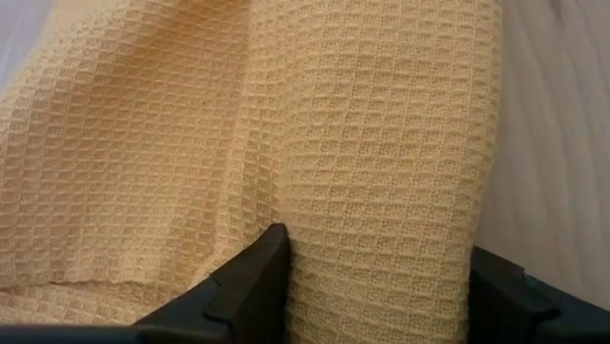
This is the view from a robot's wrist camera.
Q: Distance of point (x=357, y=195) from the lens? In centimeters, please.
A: 9.3 centimeters or so.
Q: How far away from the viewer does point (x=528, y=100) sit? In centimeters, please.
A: That's 11.6 centimeters.
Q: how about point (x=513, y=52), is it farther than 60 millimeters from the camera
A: yes
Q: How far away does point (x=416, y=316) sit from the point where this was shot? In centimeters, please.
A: The camera is 8.2 centimeters from point (x=416, y=316).
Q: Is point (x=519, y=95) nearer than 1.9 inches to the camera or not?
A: no
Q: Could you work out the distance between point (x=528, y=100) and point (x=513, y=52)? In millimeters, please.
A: Roughly 17 millimeters in a straight line.
